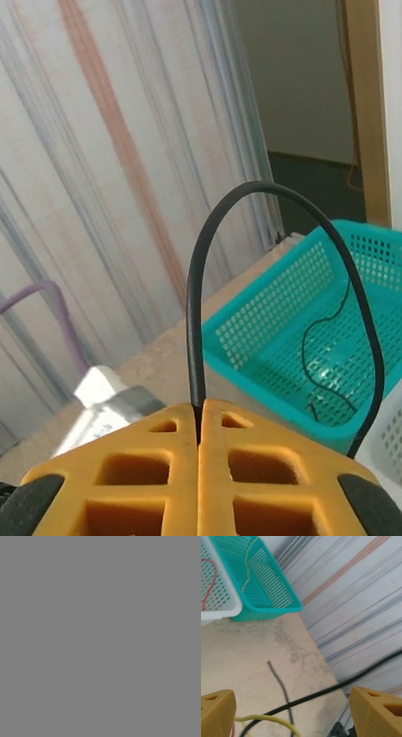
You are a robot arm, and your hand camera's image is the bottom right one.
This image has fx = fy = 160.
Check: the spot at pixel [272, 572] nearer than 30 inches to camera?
yep
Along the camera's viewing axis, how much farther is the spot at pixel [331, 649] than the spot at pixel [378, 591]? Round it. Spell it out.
five inches
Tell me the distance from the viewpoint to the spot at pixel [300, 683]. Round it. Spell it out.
twenty-one inches
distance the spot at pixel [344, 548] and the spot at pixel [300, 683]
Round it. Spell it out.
twenty-three inches
